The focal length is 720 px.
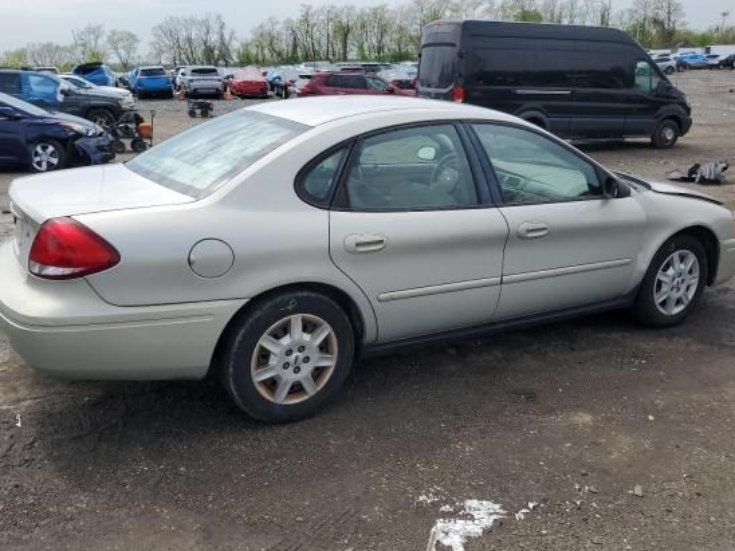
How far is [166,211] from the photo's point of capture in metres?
3.14

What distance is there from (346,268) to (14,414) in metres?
1.82

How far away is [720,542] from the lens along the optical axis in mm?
2813

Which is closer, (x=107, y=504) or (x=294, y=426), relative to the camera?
(x=107, y=504)

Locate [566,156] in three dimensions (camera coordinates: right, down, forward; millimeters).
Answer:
(1188, -713, 4349)

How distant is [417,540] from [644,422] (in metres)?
1.54

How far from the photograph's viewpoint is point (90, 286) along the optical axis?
2985mm

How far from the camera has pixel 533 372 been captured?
424cm

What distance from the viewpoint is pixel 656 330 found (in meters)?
4.88

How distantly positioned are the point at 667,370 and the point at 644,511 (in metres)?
1.52

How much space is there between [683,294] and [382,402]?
236 cm

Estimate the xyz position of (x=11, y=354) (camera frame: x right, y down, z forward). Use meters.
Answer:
(-2.10, 0.47, 4.21)

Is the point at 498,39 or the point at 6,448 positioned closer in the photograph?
the point at 6,448

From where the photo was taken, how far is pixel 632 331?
16.0ft

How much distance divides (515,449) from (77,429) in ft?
6.86

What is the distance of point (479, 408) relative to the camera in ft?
12.5

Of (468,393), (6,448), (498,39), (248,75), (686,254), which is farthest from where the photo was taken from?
(248,75)

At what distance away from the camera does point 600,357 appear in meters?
4.46

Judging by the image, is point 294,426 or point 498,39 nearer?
point 294,426

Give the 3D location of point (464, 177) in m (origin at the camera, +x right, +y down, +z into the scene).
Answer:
(0.53, -0.53, 3.93)

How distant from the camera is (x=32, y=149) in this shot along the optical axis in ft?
36.7

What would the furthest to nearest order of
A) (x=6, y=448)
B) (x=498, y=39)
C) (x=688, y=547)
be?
(x=498, y=39) > (x=6, y=448) > (x=688, y=547)

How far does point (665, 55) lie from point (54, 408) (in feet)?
218
